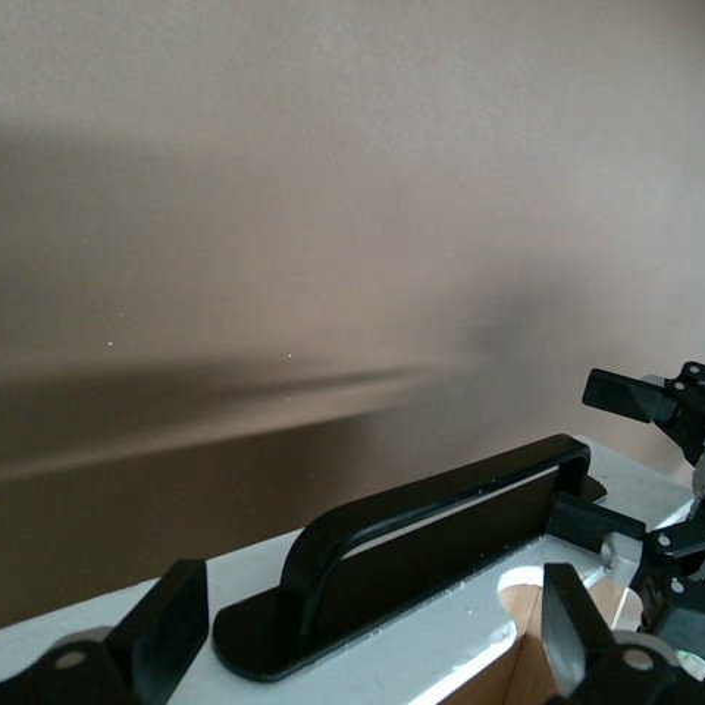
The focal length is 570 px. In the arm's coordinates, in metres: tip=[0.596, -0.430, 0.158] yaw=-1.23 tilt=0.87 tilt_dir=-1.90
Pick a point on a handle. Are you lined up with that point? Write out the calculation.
Handle: pixel (422, 516)
Going straight down, the gripper lands at: (155, 359)
Offset right in the image ≈ 0.038 m
Offset up in the image ≈ -0.023 m
Image right, in the arm's axes = (cos(yaw), sin(yaw)) = (cos(-1.23), sin(-1.23)) = (0.334, -0.942)
Image up, in the arm's axes = (-sin(yaw), cos(yaw)) = (0.942, 0.334)
Move = offset right × image right + offset up × image up = 0.038 × (0.334, -0.942) + (-0.023) × (0.942, 0.334) = (-0.009, -0.043) m
Target = tip + move = (0.596, -0.430) + (-0.009, -0.043) = (0.587, -0.473) m
Length of the move = √((-0.009)² + (-0.043)²) = 0.044 m
Lined up (within 0.02 m)? 0.044 ≥ 0.02, so no
